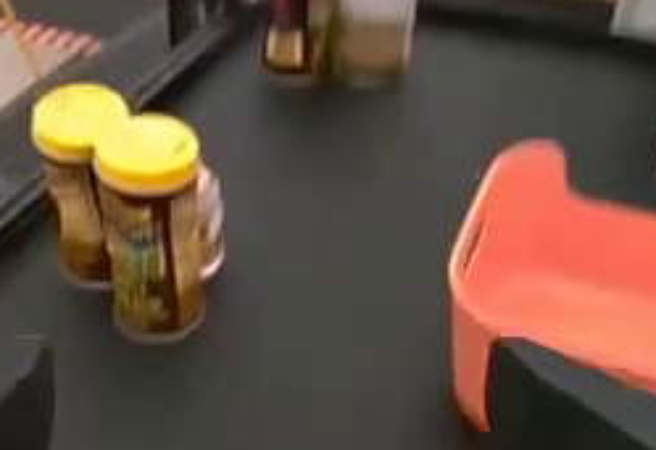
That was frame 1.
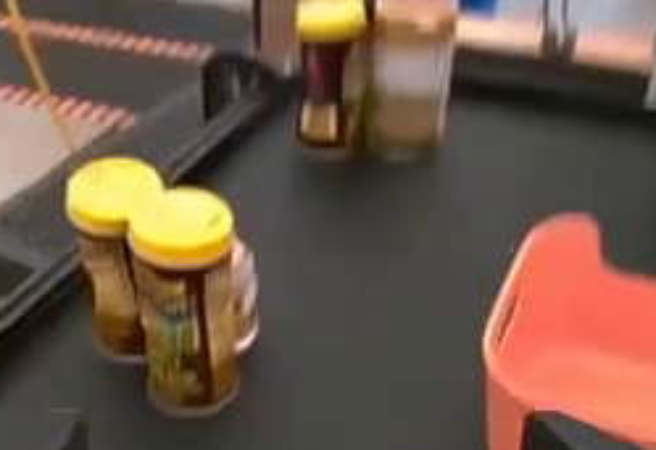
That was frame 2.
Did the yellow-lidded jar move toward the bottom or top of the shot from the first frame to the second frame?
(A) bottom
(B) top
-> (A)
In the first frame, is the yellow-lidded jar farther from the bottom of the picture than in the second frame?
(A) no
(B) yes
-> (B)
